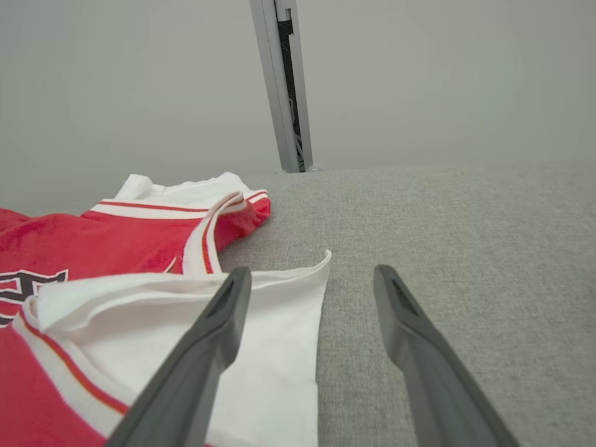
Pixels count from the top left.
What distance is there between the spot at (x=306, y=22) and the spot at (x=398, y=340) in m? Format: JSON
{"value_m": 0.489}
So which is further, the spot at (x=306, y=22) or the spot at (x=311, y=290)? Format: JSON
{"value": "spot at (x=306, y=22)"}
From where this photo was taken, how far away is the spot at (x=22, y=162) in m? Format: JSON
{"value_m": 0.623}
How far off is the spot at (x=311, y=290) from the spot at (x=264, y=92) in m? Format: JSON
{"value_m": 0.432}
